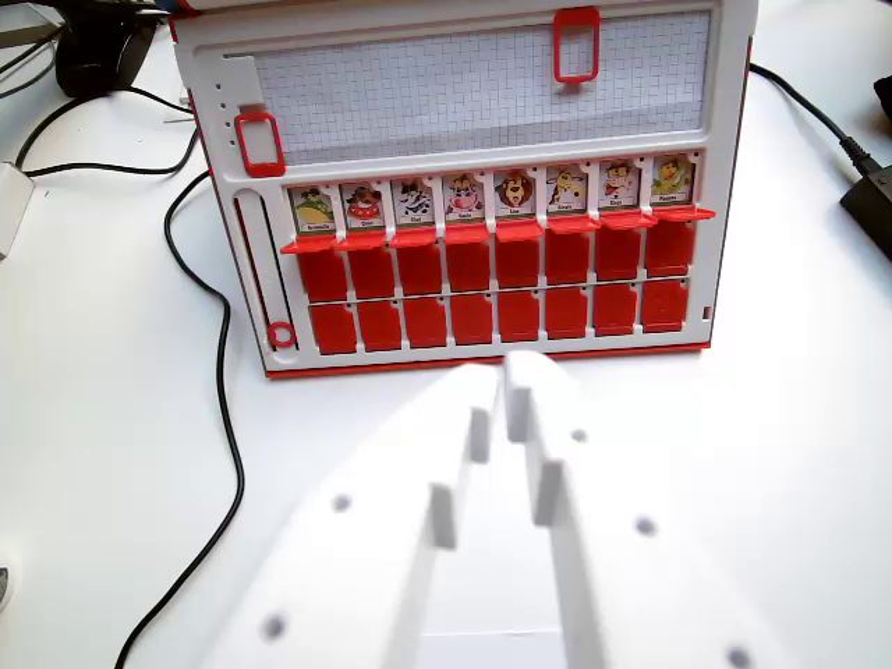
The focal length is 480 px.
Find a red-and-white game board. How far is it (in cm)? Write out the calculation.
Position in the image: (474, 195)
Edges: (216, 188), (731, 188)
Apparent span = 731 - 216 = 515 px
True span ≈ 30.8 cm
Distance from the camera = focal length × true span / apparent span = 480 × 30.8 / 515 = 28.7 cm
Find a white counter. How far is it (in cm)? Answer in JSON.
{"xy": [112, 460], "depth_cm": 32.9}
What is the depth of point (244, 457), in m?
0.326
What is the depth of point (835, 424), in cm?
31.2
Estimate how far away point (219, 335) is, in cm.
35.9
